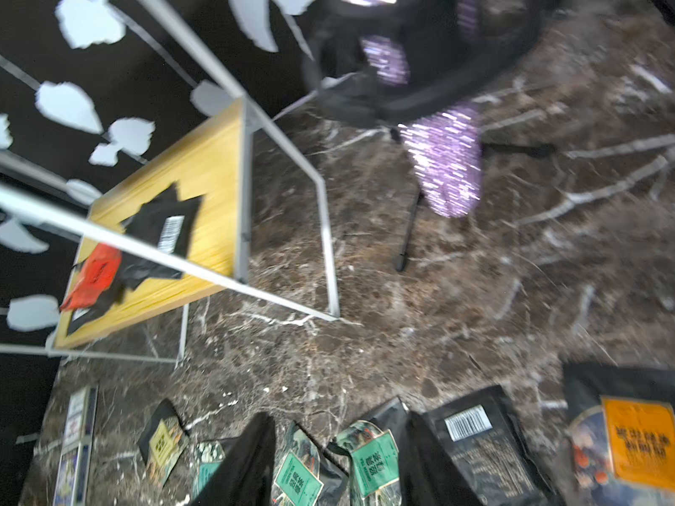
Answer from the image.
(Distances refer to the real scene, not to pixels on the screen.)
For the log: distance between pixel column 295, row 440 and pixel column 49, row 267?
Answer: 76.8 centimeters
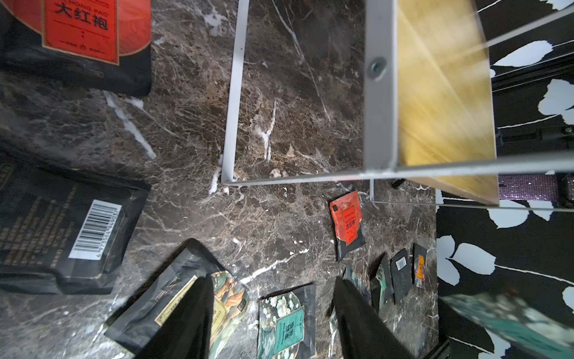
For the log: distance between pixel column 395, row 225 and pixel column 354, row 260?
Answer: 16.2 centimeters
